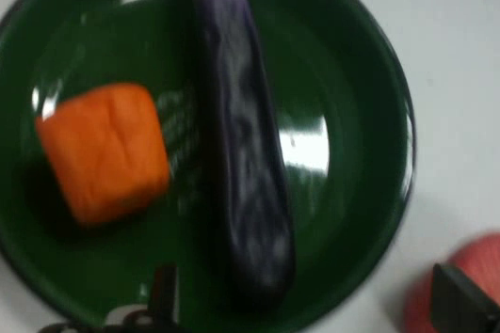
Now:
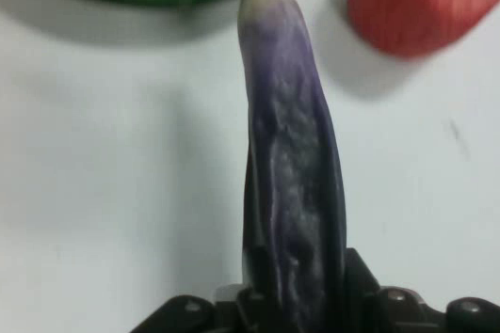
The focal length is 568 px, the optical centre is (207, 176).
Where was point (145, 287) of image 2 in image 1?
out of view
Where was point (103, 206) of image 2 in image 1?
out of view
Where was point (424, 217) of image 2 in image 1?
out of view
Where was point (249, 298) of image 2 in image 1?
on the gripper
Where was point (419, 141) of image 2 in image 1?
out of view
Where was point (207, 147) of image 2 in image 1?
out of view
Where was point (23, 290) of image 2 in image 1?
out of view
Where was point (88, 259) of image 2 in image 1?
out of view
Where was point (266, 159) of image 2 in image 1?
moved
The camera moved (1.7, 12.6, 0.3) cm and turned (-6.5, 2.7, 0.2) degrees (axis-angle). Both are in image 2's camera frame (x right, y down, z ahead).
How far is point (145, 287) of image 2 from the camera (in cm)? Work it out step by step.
Match in image 1: out of view, so can't triangulate
Depth by eye ≈ 28.1 cm
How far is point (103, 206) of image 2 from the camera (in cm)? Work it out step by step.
Match in image 1: out of view, so can't triangulate
Depth by eye ≈ 28.2 cm
